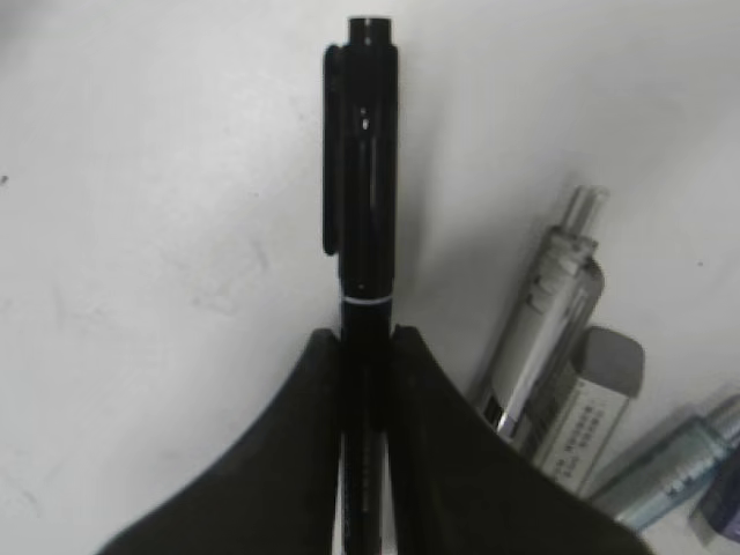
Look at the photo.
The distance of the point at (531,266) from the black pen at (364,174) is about 5 centimeters.
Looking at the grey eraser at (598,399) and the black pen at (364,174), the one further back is the grey eraser.
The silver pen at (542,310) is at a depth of 13 centimeters.
